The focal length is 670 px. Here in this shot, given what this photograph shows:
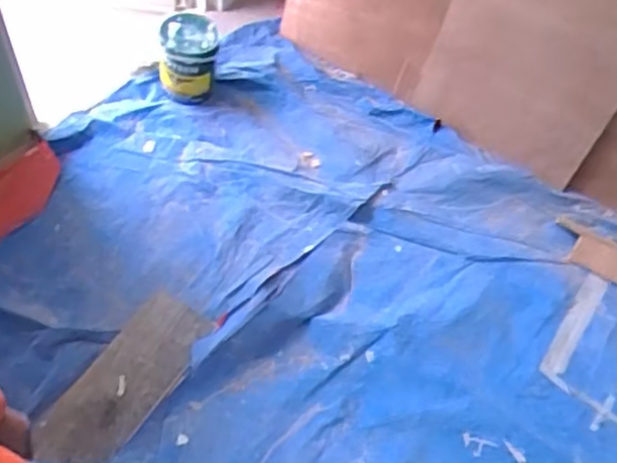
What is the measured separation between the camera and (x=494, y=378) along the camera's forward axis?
161.4 centimetres

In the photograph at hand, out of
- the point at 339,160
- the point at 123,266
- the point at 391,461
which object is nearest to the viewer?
the point at 391,461

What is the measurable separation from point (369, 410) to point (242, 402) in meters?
0.293

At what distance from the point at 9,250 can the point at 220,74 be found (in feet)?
2.554

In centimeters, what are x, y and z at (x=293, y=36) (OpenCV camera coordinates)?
(-4.5, -60.0, 206.0)

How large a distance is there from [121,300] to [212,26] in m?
0.755

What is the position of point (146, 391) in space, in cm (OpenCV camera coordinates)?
(-35.6, 35.3, 147.9)

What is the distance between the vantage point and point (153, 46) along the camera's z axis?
88.77 inches

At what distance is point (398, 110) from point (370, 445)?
97.8cm

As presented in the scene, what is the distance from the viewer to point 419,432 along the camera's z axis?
152.6 cm

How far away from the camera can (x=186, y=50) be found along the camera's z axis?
1.750m

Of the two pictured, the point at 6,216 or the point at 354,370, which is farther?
the point at 6,216

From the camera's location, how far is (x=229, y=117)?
1897 mm

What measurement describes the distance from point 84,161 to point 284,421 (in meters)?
0.852

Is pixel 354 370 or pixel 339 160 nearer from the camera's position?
pixel 354 370

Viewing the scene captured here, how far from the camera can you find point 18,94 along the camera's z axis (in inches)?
64.88

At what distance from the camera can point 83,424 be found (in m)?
1.410

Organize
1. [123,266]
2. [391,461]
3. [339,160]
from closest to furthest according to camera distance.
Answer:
[391,461] < [123,266] < [339,160]

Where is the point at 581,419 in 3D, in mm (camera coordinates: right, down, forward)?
(642, 442, 1590)

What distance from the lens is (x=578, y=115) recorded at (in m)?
1.749

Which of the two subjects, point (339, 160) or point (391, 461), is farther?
point (339, 160)

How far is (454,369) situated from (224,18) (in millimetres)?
1236

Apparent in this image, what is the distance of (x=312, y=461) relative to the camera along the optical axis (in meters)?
1.443
